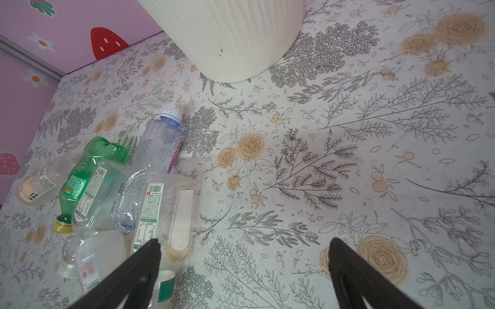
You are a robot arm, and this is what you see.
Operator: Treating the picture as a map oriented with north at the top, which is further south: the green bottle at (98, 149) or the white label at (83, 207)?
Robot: the white label
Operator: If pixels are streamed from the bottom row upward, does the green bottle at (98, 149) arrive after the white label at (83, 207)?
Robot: yes
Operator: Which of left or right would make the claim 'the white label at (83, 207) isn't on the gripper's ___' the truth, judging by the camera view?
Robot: right
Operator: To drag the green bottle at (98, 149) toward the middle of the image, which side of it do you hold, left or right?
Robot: right
